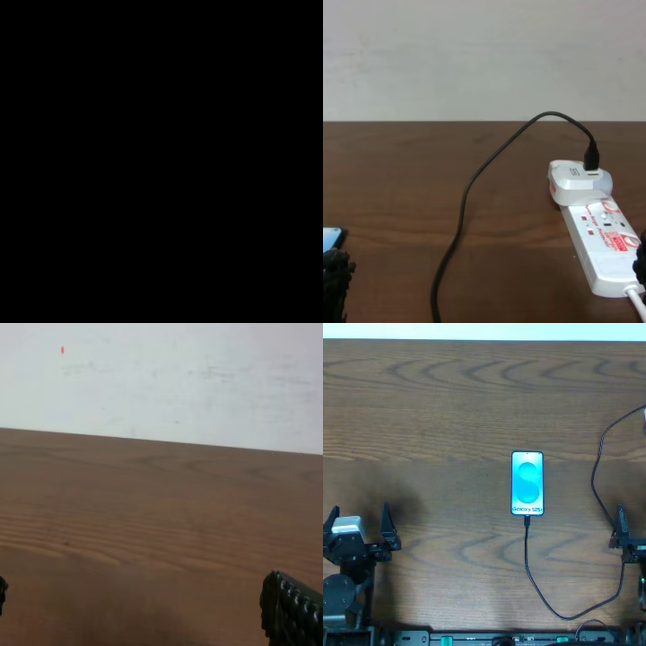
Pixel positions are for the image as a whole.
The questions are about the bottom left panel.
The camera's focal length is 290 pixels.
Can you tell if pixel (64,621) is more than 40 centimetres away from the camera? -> no
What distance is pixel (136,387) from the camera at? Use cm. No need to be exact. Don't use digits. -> fifty-five centimetres
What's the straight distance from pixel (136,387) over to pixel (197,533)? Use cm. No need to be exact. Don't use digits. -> thirty-two centimetres
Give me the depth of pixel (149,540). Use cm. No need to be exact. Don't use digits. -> thirty-five centimetres
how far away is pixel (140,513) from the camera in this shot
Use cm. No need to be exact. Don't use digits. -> forty centimetres
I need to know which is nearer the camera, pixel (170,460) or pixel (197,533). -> pixel (197,533)
